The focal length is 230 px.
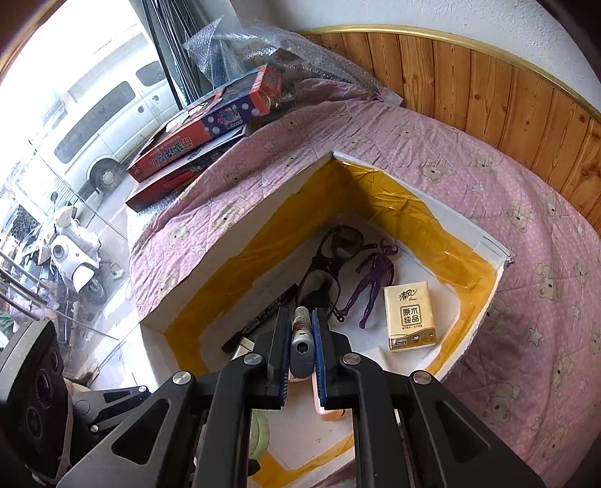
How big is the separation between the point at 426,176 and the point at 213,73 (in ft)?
2.314

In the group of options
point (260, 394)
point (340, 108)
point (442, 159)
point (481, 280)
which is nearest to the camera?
point (260, 394)

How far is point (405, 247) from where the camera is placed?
271 millimetres

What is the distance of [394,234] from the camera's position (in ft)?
0.895

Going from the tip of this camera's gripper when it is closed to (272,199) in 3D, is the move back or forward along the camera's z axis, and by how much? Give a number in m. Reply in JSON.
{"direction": "forward", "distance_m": 0.108}

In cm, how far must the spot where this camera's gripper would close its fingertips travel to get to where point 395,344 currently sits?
13.9

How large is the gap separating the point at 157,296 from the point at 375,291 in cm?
36.6

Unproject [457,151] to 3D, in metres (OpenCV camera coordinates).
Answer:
(0.309, -0.205, 0.345)

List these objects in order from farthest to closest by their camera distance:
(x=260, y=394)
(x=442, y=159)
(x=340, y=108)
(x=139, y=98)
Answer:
(x=139, y=98), (x=340, y=108), (x=442, y=159), (x=260, y=394)

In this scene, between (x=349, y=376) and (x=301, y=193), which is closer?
(x=349, y=376)

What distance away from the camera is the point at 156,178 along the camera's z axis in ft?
1.648

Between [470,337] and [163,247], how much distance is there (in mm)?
515

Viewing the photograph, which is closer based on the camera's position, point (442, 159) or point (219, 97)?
point (442, 159)

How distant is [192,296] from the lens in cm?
23.5

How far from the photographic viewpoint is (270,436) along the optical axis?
212 mm

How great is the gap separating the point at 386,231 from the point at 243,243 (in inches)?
6.93

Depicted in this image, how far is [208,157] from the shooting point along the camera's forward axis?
0.457 m

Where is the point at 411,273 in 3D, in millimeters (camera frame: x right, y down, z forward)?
(138, 23, 266)

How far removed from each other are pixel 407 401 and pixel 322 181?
243mm

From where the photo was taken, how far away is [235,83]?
0.534 metres

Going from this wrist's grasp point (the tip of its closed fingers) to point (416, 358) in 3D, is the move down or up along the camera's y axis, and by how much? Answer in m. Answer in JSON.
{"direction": "down", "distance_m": 0.078}

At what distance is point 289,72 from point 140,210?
600mm

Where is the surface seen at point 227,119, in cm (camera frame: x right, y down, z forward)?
(-16.6, -30.8, 44.2)

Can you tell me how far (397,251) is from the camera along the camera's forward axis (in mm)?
280

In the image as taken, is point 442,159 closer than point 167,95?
Yes

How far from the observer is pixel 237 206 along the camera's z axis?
0.417m

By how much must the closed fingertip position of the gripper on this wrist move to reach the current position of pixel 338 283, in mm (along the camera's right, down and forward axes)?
(42, -4, 134)
